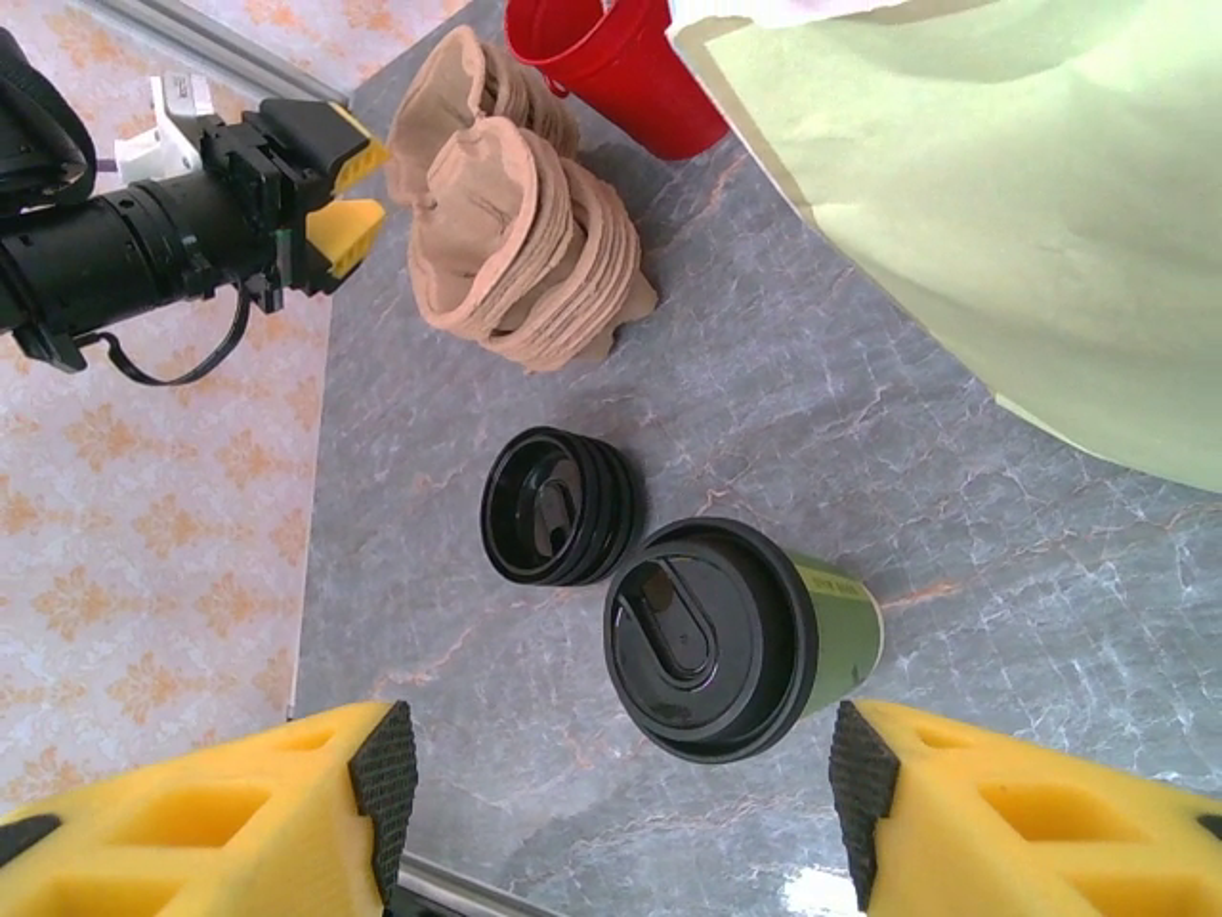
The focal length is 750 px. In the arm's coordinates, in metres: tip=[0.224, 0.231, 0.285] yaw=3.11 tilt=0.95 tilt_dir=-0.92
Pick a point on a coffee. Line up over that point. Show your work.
Coffee: at (716, 640)
Going straight down, the gripper lands at: (1078, 658)
Error right in the picture ≈ -0.088 m
Error up in the picture ≈ 0.008 m
Picture right, in the arm's axes = (cos(yaw), sin(yaw)) = (cos(3.11), sin(3.11)) = (-1.000, 0.032)
Picture up, in the arm's axes = (-sin(yaw), cos(yaw)) = (-0.032, -1.000)
Move = error right · picture right + error up · picture up = -0.088 · (-1.000, 0.032) + 0.008 · (-0.032, -1.000) = (0.088, -0.011) m
Goal = tip + move = (0.224, 0.231) + (0.088, -0.011) = (0.312, 0.220) m
Distance to move = √(0.088² + (-0.011)²) = 0.089 m
Lined up already (within 0.02 m)? 0.089 ≥ 0.02, so no
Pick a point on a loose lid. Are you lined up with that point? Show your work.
Loose lid: at (558, 507)
Going straight down, the gripper lands at: (1078, 658)
Error right in the picture ≈ -0.243 m
Error up in the picture ≈ 0.079 m
Picture right, in the arm's axes = (cos(yaw), sin(yaw)) = (cos(3.11), sin(3.11)) = (-1.000, 0.032)
Picture up, in the arm's axes = (-sin(yaw), cos(yaw)) = (-0.032, -1.000)
Move = error right · picture right + error up · picture up = -0.243 · (-1.000, 0.032) + 0.079 · (-0.032, -1.000) = (0.240, -0.087) m
Goal = tip + move = (0.224, 0.231) + (0.240, -0.087) = (0.464, 0.144) m
Distance to move = √(0.240² + (-0.087)²) = 0.255 m
Lined up (within 0.02 m)? 0.255 ≥ 0.02, so no
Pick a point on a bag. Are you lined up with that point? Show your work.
Bag: at (974, 191)
Going straight down, the gripper lands at: (1078, 658)
Error right in the picture ≈ 0.037 m, ignoring height (the point only appears left of the landing spot because of the viewpoint)
Error up in the picture ≈ 0.080 m
Picture right, in the arm's axes = (cos(yaw), sin(yaw)) = (cos(3.11), sin(3.11)) = (-1.000, 0.032)
Picture up, in the arm's axes = (-sin(yaw), cos(yaw)) = (-0.032, -1.000)
Move = error right · picture right + error up · picture up = 0.037 · (-1.000, 0.032) + 0.080 · (-0.032, -1.000) = (-0.040, -0.079) m
Goal = tip + move = (0.224, 0.231) + (-0.040, -0.079) = (0.184, 0.152) m
Distance to move = √((-0.040)² + (-0.079)²) = 0.089 m
Lined up (within 0.02 m)? 0.089 ≥ 0.02, so no
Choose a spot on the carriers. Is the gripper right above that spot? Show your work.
Carriers: at (516, 230)
Going straight down, the gripper lands at: (1078, 658)
Error right in the picture ≈ -0.187 m
Error up in the picture ≈ 0.199 m
Picture right, in the arm's axes = (cos(yaw), sin(yaw)) = (cos(3.11), sin(3.11)) = (-1.000, 0.032)
Picture up, in the arm's axes = (-sin(yaw), cos(yaw)) = (-0.032, -1.000)
Move = error right · picture right + error up · picture up = -0.187 · (-1.000, 0.032) + 0.199 · (-0.032, -1.000) = (0.181, -0.205) m
Goal = tip + move = (0.224, 0.231) + (0.181, -0.205) = (0.405, 0.026) m
Distance to move = √(0.181² + (-0.205)²) = 0.273 m
Lined up (within 0.02 m)? 0.273 ≥ 0.02, so no
